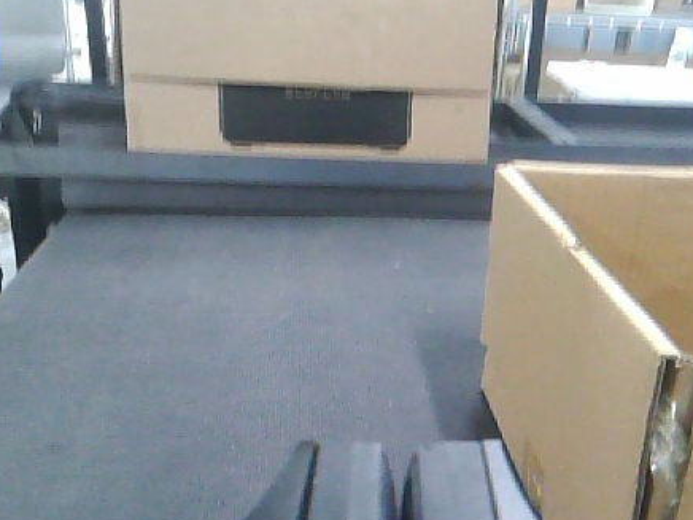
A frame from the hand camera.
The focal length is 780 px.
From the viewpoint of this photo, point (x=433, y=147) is 1.068 metres away.
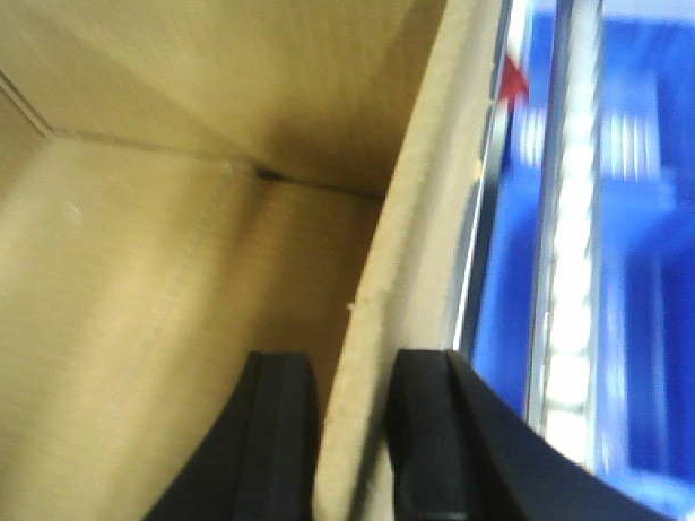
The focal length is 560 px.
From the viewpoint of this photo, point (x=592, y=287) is 0.374 metres away.
